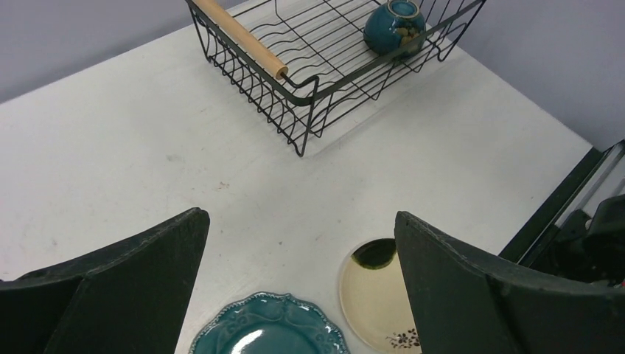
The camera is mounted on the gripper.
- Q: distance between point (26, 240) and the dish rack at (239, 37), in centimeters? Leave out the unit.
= 39.9
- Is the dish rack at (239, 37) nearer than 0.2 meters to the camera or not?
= No.
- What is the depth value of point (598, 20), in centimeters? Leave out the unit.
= 52.8
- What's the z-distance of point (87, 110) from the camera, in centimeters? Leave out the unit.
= 53.3
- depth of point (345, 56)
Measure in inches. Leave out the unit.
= 25.0
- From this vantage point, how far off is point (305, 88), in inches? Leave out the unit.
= 23.3
